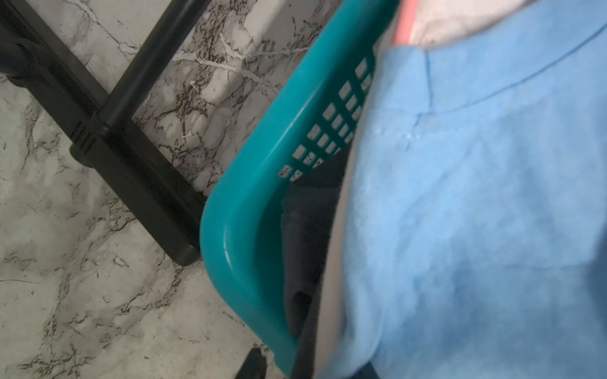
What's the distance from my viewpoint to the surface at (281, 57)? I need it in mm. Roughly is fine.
Approximately 211 millimetres

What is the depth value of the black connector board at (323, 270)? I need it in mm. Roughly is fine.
I can't tell, because I don't see any black connector board.

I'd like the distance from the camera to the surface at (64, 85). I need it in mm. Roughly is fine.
Approximately 207 millimetres

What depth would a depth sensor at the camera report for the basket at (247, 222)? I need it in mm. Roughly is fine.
Approximately 120 millimetres

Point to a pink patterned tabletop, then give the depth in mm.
This photo doesn't show any pink patterned tabletop.

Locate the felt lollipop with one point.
I'd need a view that shows the felt lollipop, and this one doesn't.

